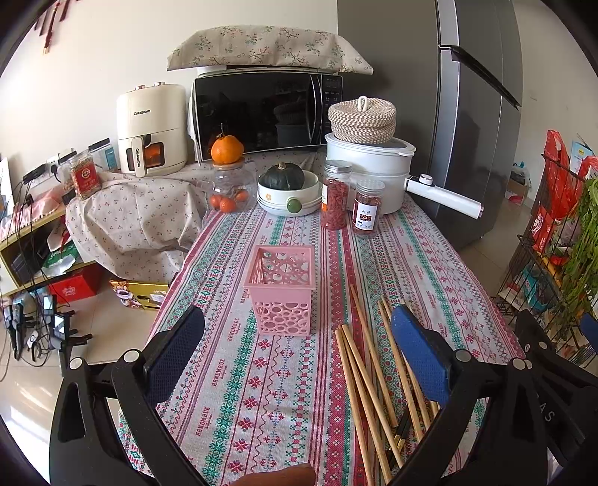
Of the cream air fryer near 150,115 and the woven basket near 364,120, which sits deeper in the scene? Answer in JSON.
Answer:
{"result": "cream air fryer"}
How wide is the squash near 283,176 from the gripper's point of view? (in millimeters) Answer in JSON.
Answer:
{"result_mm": 105}
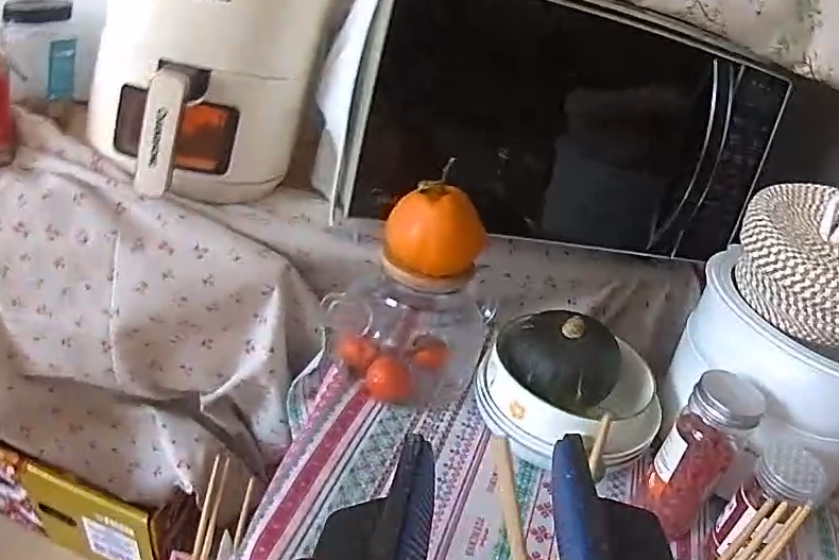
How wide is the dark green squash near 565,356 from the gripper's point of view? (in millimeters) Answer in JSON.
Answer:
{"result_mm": 108}
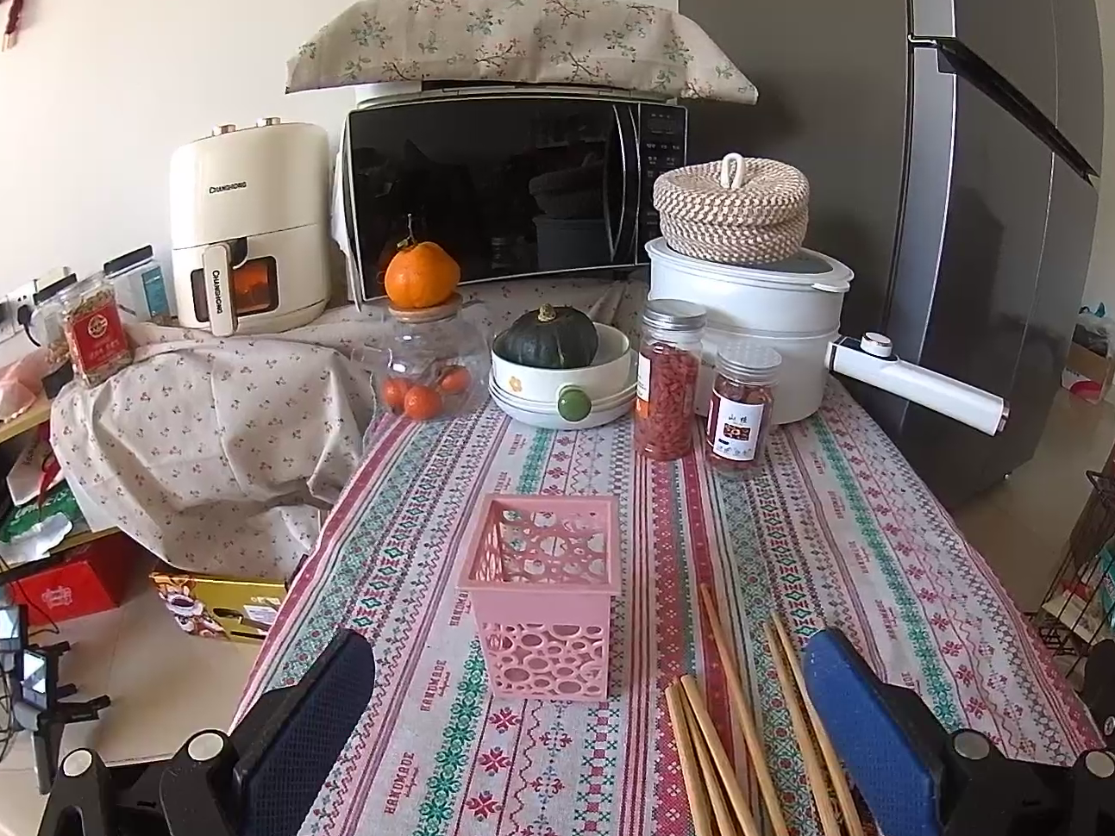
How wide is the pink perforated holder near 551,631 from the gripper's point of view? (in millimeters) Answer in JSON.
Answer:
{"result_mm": 69}
